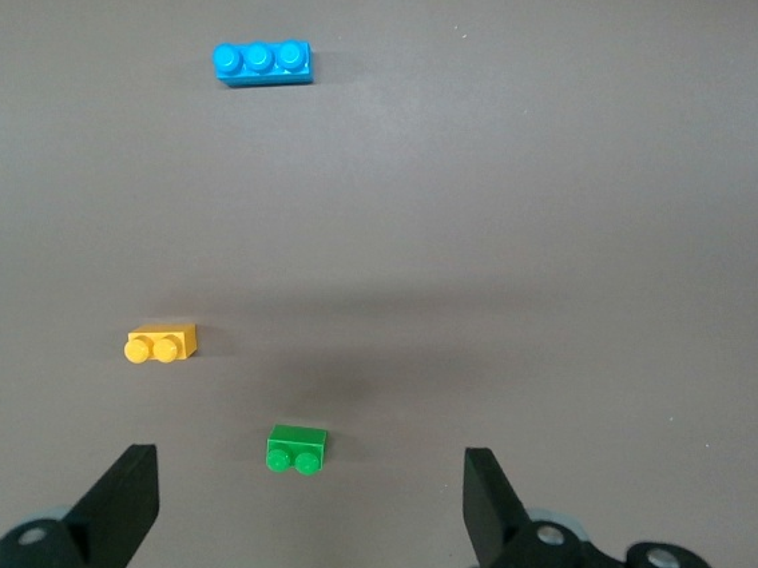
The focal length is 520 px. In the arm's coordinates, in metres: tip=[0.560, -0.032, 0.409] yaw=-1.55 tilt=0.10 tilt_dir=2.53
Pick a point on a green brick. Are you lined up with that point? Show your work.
Green brick: at (296, 448)
Going straight down, the gripper lands at: (360, 254)
Offset right in the image ≈ -0.072 m
Offset up in the image ≈ -0.209 m
Image right, in the arm's axes = (cos(yaw), sin(yaw)) = (cos(-1.55), sin(-1.55)) = (0.021, -1.000)
Image up, in the arm's axes = (-sin(yaw), cos(yaw)) = (1.000, 0.021)
Move = offset right · image right + offset up · image up = -0.072 · (0.021, -1.000) + (-0.209) · (1.000, 0.021) = (-0.211, 0.068) m
Target = tip + move = (0.560, -0.032) + (-0.211, 0.068) = (0.349, 0.036) m
Distance to move = √((-0.211)² + 0.068²) = 0.222 m
Lined up (within 0.02 m)? 0.222 ≥ 0.02, so no
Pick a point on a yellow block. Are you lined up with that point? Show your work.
Yellow block: at (162, 341)
Going straight down, the gripper lands at: (360, 254)
Offset right in the image ≈ -0.209 m
Offset up in the image ≈ -0.083 m
Image right, in the arm's axes = (cos(yaw), sin(yaw)) = (cos(-1.55), sin(-1.55)) = (0.021, -1.000)
Image up, in the arm's axes = (-sin(yaw), cos(yaw)) = (1.000, 0.021)
Move = offset right · image right + offset up · image up = -0.209 · (0.021, -1.000) + (-0.083) · (1.000, 0.021) = (-0.087, 0.207) m
Target = tip + move = (0.560, -0.032) + (-0.087, 0.207) = (0.473, 0.175) m
Distance to move = √((-0.087)² + 0.207²) = 0.225 m
Lined up (within 0.02 m)? 0.225 ≥ 0.02, so no
